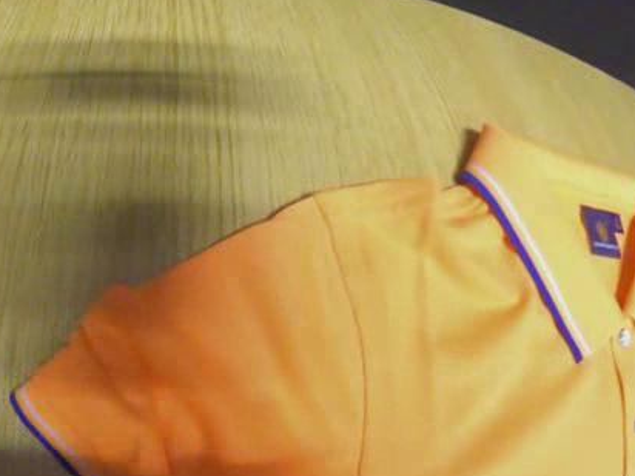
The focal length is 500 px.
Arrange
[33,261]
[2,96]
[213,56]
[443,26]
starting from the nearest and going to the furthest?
1. [33,261]
2. [2,96]
3. [213,56]
4. [443,26]

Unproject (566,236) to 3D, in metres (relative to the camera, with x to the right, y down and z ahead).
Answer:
(0.129, -0.007, 0.229)

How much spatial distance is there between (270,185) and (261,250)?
0.034 meters

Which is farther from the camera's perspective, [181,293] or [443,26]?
[443,26]

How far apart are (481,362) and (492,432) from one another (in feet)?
0.097

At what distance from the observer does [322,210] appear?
189 mm

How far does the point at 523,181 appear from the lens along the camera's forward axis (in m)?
0.233

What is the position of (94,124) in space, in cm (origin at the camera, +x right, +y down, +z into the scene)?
(-8.7, -5.7, 18.5)

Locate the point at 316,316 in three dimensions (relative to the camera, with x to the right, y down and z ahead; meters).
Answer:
(0.000, 0.030, 0.170)

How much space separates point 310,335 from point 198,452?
5.8 cm

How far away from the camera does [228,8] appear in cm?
25.2

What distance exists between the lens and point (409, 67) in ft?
0.884

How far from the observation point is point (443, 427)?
15.9 centimetres

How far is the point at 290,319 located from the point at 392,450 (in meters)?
0.062

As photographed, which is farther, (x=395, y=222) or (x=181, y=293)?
(x=395, y=222)

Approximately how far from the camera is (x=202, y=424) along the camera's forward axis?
13.8 cm

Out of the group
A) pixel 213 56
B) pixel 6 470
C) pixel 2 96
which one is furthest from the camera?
pixel 213 56

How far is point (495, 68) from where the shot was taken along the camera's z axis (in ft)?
1.006

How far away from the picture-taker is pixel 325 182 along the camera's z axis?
0.203 meters

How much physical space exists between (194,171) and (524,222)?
151mm

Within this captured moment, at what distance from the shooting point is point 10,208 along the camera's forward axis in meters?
0.154

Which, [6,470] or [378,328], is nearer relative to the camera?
[6,470]

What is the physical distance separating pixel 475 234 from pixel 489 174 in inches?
1.54
